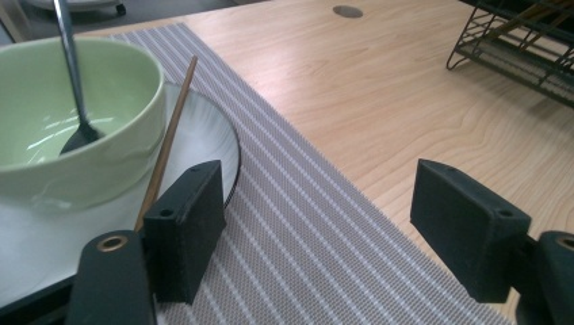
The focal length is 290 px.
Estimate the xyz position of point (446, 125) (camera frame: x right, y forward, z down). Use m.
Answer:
(0.158, 0.291, -0.037)

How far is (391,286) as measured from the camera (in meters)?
0.177

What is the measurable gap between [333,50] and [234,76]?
0.139 m

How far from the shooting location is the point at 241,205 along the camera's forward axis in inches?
8.13

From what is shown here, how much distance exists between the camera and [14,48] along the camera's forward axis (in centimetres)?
18.2

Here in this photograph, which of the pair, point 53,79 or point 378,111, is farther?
point 378,111

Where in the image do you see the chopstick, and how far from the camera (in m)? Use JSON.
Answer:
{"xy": [167, 136], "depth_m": 0.194}

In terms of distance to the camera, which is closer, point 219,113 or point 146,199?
point 146,199

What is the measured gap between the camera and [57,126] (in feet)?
0.670

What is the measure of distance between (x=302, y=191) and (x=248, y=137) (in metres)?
0.071

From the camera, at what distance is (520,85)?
14.02 inches

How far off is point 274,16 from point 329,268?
0.371 meters

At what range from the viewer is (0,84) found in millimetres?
180

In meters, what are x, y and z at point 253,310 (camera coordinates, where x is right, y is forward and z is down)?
(-0.019, 0.162, 0.082)

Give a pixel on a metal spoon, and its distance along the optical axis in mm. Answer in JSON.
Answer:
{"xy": [72, 75], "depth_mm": 191}

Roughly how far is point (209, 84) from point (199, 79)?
1.5 cm

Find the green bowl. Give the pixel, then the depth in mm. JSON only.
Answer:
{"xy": [127, 102], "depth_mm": 215}

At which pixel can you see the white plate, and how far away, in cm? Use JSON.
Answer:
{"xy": [210, 140], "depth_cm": 22.5}

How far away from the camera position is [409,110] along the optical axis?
0.301 m

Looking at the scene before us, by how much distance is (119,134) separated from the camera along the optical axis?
5.50 inches

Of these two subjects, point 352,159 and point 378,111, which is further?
point 378,111
